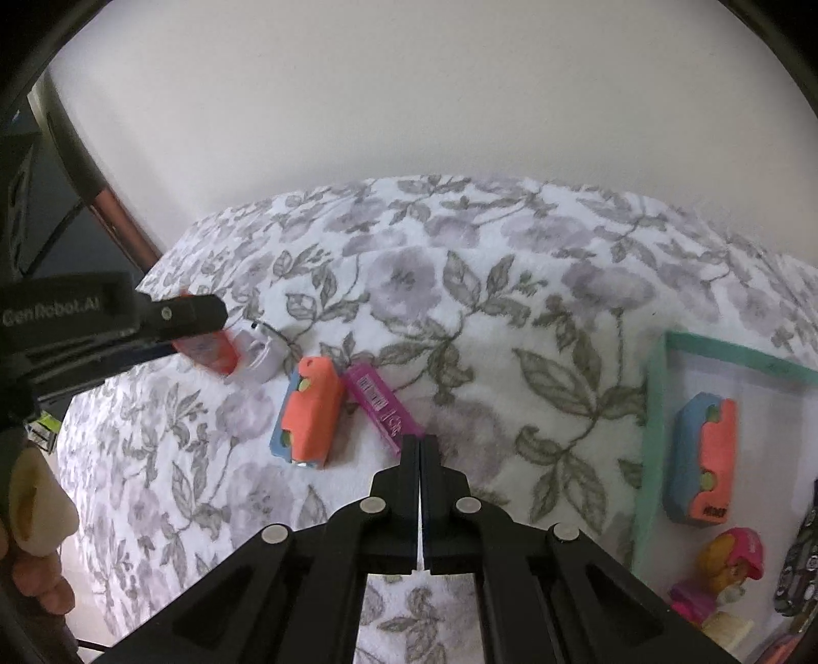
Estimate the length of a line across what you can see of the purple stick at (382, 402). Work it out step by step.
True size ≈ 2.0 cm
Edges: (367, 415), (394, 394)
Apparent size = √((394 - 367)² + (415 - 394)²) = 34 px
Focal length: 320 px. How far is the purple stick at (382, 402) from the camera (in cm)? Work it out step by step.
Distance = focal length × true size / apparent size = 320 × 2.0 / 34 = 18.8 cm
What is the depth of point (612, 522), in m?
0.12
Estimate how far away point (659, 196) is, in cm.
23.2
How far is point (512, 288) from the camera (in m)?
0.21
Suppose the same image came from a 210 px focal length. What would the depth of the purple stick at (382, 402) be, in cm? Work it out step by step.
Distance = focal length × true size / apparent size = 210 × 2.0 / 34 = 12.4 cm
